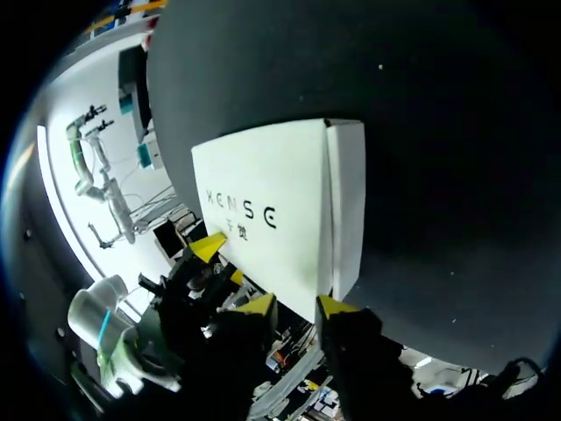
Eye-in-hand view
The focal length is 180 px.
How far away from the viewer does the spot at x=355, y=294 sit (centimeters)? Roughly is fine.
19 centimeters
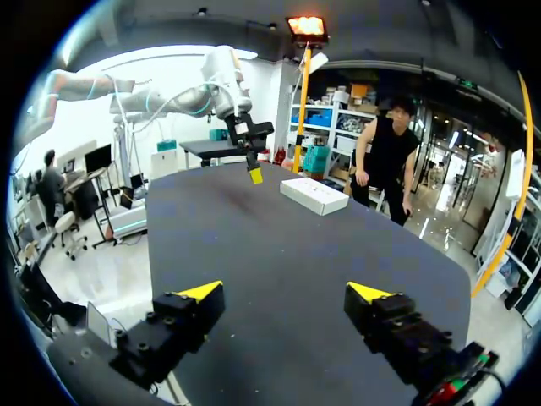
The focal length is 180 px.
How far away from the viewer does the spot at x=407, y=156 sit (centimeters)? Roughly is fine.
118 centimeters
